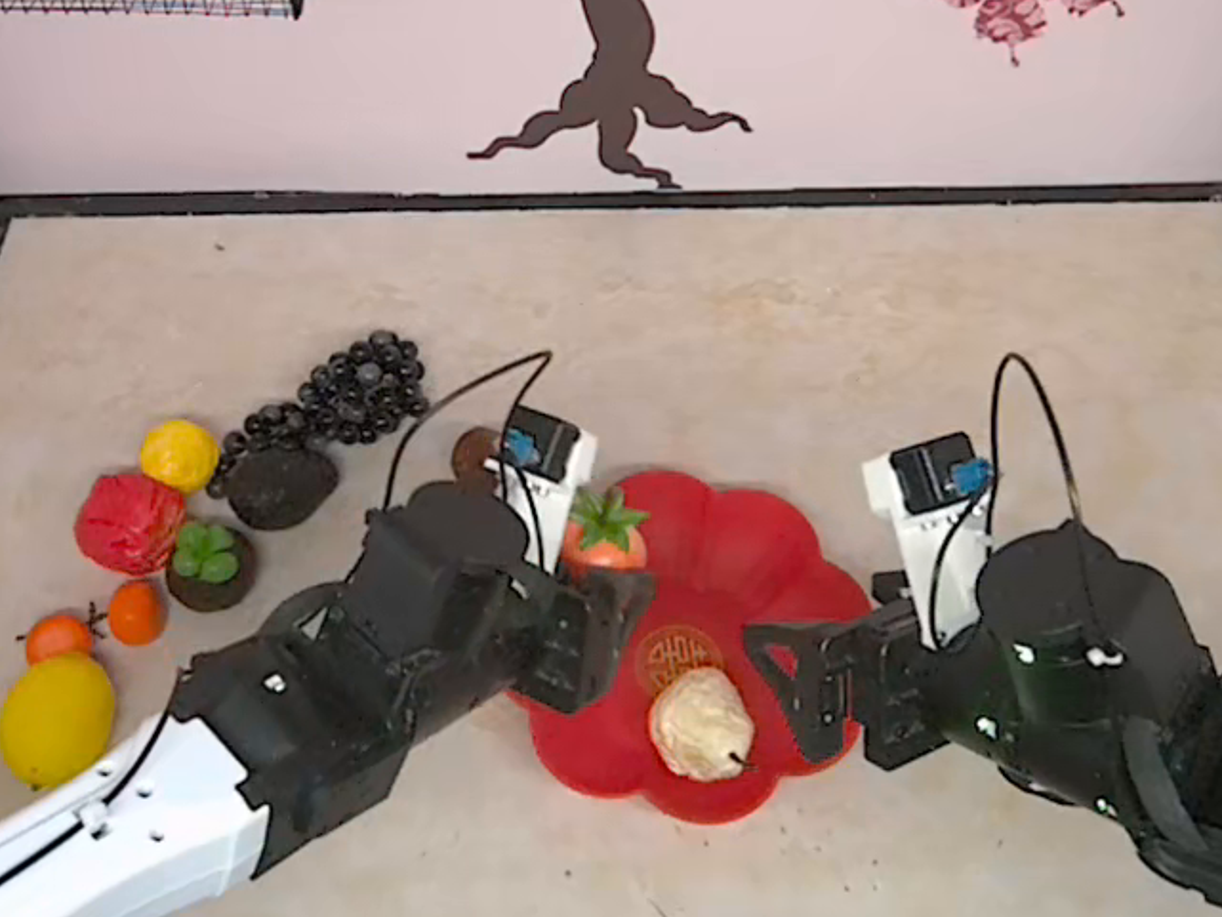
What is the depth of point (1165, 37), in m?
1.182
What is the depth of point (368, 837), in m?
0.898
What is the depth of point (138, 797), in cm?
51.7
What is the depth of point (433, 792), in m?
0.902
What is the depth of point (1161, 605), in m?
0.516
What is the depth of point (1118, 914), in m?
0.843
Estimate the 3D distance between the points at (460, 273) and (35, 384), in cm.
35.9
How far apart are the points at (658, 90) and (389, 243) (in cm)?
27.0
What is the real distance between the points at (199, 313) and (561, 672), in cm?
58.9
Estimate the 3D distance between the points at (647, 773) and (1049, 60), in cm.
70.3
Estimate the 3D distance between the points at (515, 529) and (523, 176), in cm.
68.5
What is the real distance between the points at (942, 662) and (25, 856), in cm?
38.7
